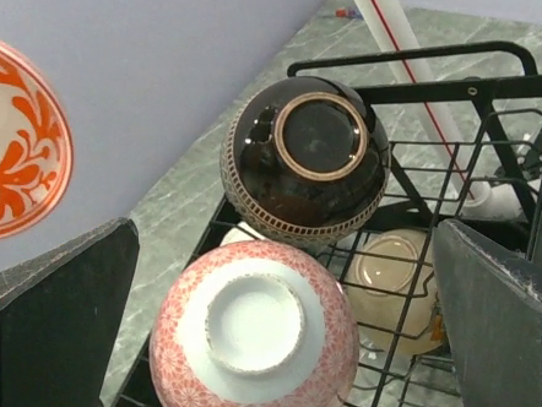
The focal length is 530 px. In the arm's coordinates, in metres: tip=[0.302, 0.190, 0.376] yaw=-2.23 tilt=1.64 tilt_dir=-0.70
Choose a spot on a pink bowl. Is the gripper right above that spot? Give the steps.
Pink bowl: pixel (254, 361)
Where the gripper would land: below the picture
Error right in the picture ≈ -0.072 m
Error up in the picture ≈ 0.016 m
Picture right, in the arm's axes = (cos(yaw), sin(yaw)) = (cos(-2.23), sin(-2.23)) = (-0.612, -0.790)
Picture up, in the arm's axes = (-sin(yaw), cos(yaw)) = (0.790, -0.612)
Move = error right × picture right + error up × picture up = -0.072 × (-0.612, -0.790) + 0.016 × (0.790, -0.612) = (0.057, 0.047) m
New position = tip + move = (0.302, 0.190) + (0.057, 0.047) = (0.359, 0.237) m
Distance to move = √(0.057² + 0.047²) = 0.074 m
Lined up (within 0.02 m)? 0.074 ≥ 0.02, so no
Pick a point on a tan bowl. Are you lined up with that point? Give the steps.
Tan bowl: pixel (395, 289)
Where the gripper would land: below the picture
Error right in the picture ≈ -0.058 m
Error up in the picture ≈ 0.146 m
Picture right, in the arm's axes = (cos(yaw), sin(yaw)) = (cos(-2.23), sin(-2.23)) = (-0.612, -0.790)
Picture up, in the arm's axes = (-sin(yaw), cos(yaw)) = (0.790, -0.612)
Move = error right × picture right + error up × picture up = -0.058 × (-0.612, -0.790) + 0.146 × (0.790, -0.612) = (0.151, -0.044) m
New position = tip + move = (0.302, 0.190) + (0.151, -0.044) = (0.453, 0.146) m
Distance to move = √(0.151² + (-0.044)²) = 0.157 m
Lined up (within 0.02 m)? 0.157 ≥ 0.02, so no
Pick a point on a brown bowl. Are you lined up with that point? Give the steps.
Brown bowl: pixel (307, 159)
Where the gripper would land: below the picture
Error right in the picture ≈ -0.037 m
Error up in the picture ≈ 0.120 m
Picture right, in the arm's axes = (cos(yaw), sin(yaw)) = (cos(-2.23), sin(-2.23)) = (-0.612, -0.790)
Picture up, in the arm's axes = (-sin(yaw), cos(yaw)) = (0.790, -0.612)
Move = error right × picture right + error up × picture up = -0.037 × (-0.612, -0.790) + 0.120 × (0.790, -0.612) = (0.117, -0.044) m
New position = tip + move = (0.302, 0.190) + (0.117, -0.044) = (0.419, 0.146) m
Distance to move = √(0.117² + (-0.044)²) = 0.125 m
Lined up (within 0.02 m)? 0.125 ≥ 0.02, so no
